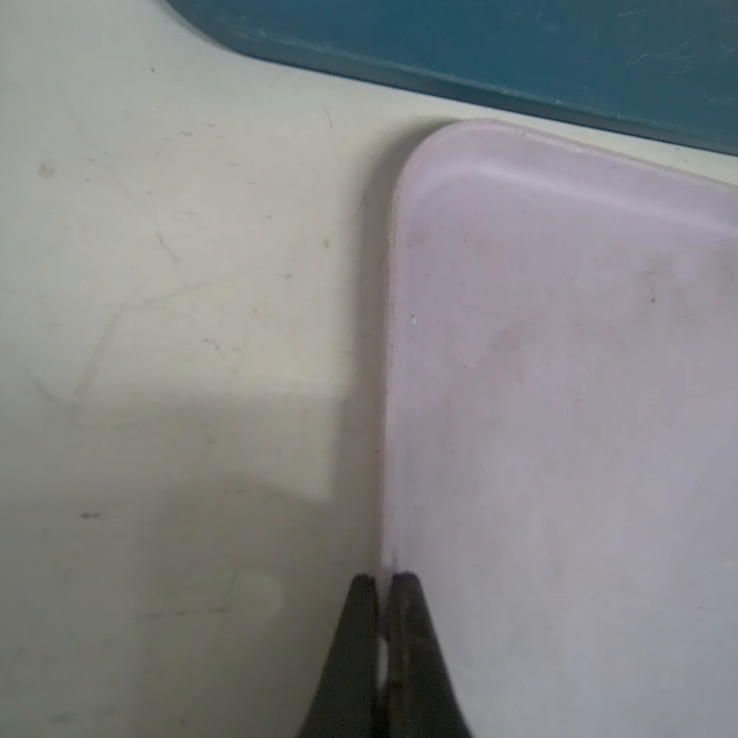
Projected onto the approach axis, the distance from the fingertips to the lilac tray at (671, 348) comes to 0.054 meters.
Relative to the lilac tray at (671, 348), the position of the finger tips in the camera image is lower.
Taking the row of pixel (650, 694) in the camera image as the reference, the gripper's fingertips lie above it.
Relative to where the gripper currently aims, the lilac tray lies 0.091 meters right and 0.030 meters up.
